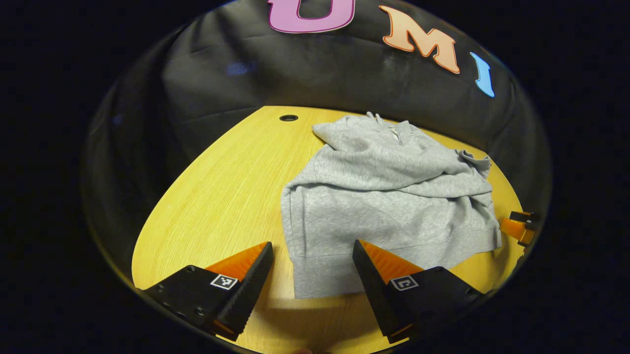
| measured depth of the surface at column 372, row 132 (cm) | 35.9 |
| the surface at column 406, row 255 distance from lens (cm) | 13.1 |
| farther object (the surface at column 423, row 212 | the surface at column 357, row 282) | surface at column 423, row 212 |
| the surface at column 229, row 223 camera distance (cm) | 16.8 |
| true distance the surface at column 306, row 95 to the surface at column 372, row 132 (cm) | 27.6 |
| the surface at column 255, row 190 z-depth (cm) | 21.3 |
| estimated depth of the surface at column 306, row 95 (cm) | 46.4 |
